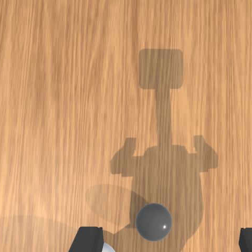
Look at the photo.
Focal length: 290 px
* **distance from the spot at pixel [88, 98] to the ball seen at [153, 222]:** 6.6 inches
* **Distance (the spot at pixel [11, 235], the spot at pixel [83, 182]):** 3.7 inches
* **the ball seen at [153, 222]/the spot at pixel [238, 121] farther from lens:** the spot at pixel [238, 121]
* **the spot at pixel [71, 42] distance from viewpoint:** 14.5 inches
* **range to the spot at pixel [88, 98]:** 14.3 inches
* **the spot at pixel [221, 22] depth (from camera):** 15.7 inches
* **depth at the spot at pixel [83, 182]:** 13.9 inches
